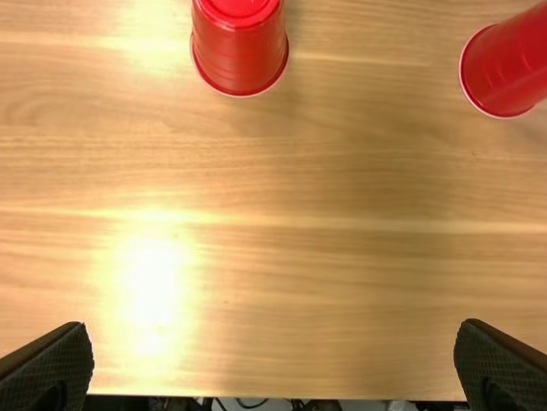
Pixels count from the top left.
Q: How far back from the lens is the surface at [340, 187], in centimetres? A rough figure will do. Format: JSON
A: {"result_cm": 39}
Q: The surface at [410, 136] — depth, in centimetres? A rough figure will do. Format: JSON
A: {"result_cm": 39}
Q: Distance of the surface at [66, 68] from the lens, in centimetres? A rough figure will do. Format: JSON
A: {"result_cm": 36}
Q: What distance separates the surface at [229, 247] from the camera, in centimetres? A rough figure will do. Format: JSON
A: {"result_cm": 38}
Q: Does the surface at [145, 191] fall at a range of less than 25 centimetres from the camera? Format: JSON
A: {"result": false}
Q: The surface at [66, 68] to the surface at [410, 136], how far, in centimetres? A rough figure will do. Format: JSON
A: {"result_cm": 34}
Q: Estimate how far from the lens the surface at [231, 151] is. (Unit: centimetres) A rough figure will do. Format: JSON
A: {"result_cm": 38}
